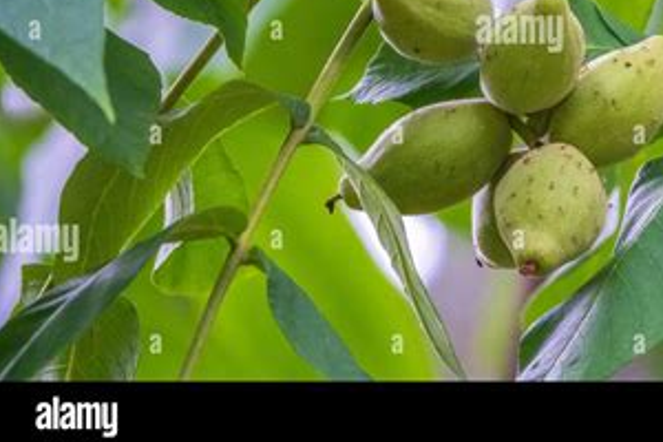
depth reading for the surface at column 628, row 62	90 cm
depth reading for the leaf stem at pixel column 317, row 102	89 cm
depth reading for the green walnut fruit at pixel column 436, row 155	89 cm
